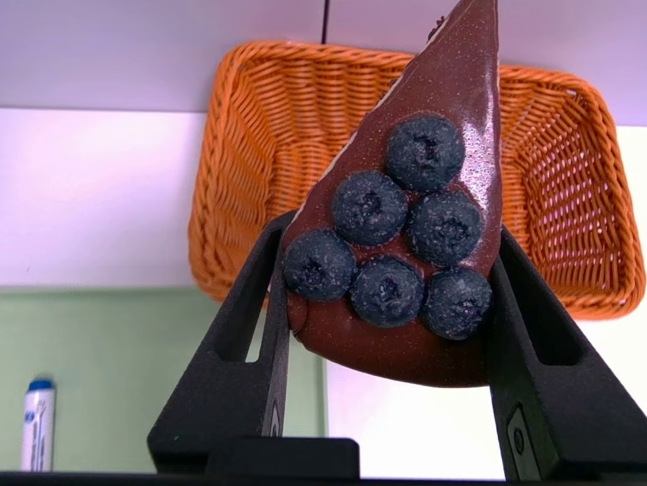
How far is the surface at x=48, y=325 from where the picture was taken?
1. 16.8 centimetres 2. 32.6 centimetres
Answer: 2. 32.6 centimetres
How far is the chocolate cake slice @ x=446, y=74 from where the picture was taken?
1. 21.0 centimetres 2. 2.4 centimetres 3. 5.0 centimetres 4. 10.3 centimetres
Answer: 4. 10.3 centimetres
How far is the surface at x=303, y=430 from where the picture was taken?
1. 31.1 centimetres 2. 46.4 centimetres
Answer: 1. 31.1 centimetres
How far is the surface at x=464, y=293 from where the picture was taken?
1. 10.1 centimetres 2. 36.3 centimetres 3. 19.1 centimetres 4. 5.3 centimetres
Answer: 1. 10.1 centimetres
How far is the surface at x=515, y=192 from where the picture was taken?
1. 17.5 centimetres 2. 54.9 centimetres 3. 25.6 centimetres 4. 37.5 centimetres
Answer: 4. 37.5 centimetres
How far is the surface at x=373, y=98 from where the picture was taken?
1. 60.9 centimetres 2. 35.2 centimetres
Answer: 2. 35.2 centimetres
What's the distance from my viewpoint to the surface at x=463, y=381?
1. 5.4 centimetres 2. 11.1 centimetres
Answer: 2. 11.1 centimetres
